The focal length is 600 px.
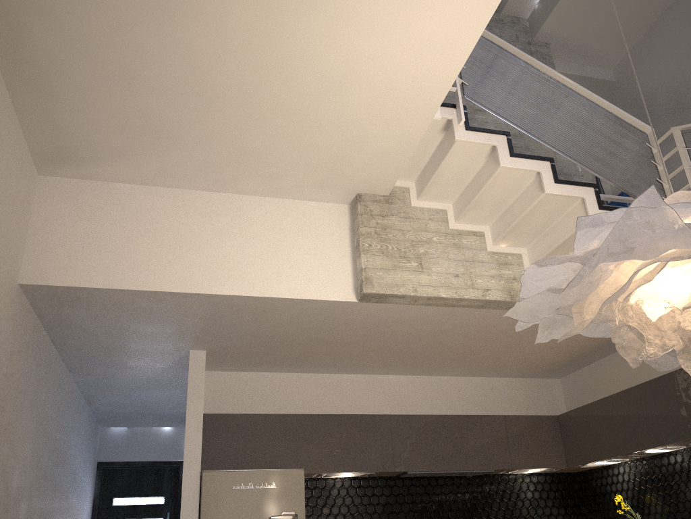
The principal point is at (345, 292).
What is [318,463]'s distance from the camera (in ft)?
17.5

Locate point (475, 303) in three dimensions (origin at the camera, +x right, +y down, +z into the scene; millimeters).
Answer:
(977, 85, 4492)

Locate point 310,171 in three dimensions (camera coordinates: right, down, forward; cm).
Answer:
(-25, -86, 425)

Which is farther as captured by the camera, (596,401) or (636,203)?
(596,401)

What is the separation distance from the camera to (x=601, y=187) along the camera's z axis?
5.54 m

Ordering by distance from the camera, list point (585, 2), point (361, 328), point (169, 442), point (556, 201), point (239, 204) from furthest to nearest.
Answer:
point (169, 442) → point (585, 2) → point (361, 328) → point (239, 204) → point (556, 201)

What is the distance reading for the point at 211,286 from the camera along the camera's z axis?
4.12 meters

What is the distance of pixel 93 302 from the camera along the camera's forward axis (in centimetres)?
413

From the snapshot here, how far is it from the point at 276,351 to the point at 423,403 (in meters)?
1.78

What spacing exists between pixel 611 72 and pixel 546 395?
3.47m

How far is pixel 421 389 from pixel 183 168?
134 inches

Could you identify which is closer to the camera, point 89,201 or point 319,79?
point 319,79

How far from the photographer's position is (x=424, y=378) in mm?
6321

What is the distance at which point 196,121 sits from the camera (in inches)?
146

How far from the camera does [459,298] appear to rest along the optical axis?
172 inches

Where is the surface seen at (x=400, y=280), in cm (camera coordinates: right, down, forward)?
(40, -9, 431)

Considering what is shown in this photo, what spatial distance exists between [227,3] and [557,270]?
210cm

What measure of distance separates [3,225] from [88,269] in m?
0.62

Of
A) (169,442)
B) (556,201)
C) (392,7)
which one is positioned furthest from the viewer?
(169,442)

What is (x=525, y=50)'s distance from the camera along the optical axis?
18.6 feet

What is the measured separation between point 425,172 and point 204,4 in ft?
6.81

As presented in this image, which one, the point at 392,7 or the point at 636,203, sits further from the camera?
the point at 392,7

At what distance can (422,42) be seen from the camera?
3215mm
